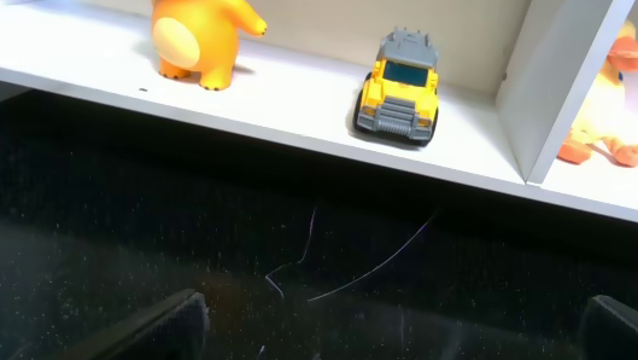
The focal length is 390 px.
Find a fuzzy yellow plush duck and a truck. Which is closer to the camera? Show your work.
Fuzzy yellow plush duck: pixel (600, 115), depth: about 33.5 cm
Truck: pixel (396, 108), depth: about 26.9 cm
Compare the depths: 26.9 < 33.5
Closer to the camera: truck
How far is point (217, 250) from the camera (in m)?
0.305
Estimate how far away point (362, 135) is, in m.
0.299
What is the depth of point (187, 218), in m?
0.328
